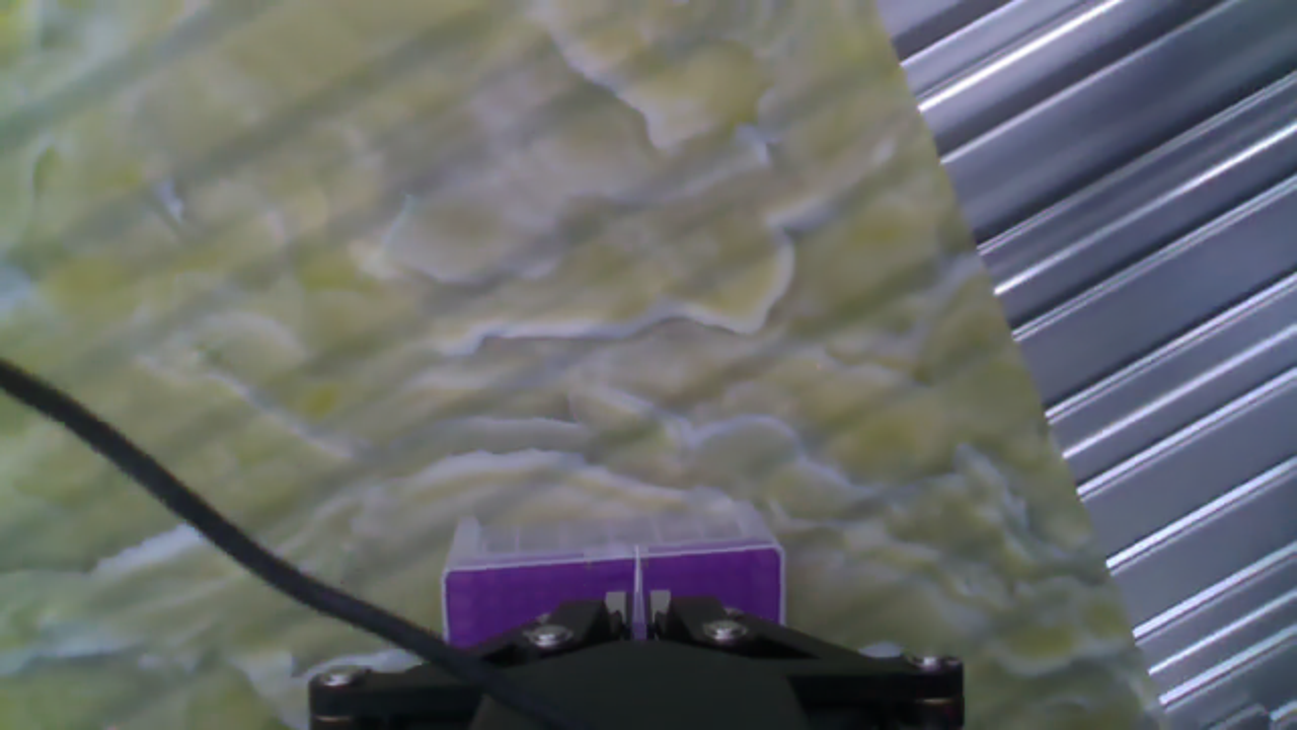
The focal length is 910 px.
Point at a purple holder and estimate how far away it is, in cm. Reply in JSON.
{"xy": [692, 554], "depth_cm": 32.6}
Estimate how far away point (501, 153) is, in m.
0.328
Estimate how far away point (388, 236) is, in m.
0.330
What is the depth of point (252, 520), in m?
0.348
